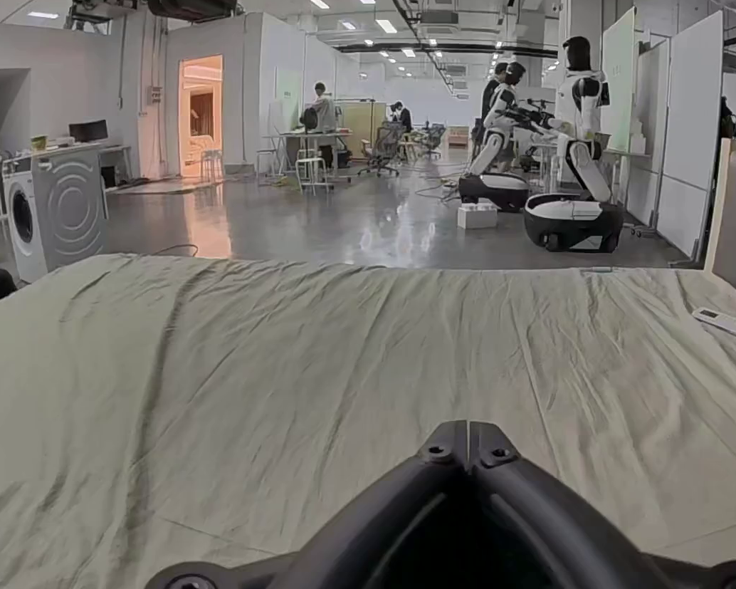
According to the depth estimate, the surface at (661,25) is 4.12 meters from the camera.
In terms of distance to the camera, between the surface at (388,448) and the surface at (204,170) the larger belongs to the surface at (204,170).
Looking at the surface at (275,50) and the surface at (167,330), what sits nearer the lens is the surface at (167,330).
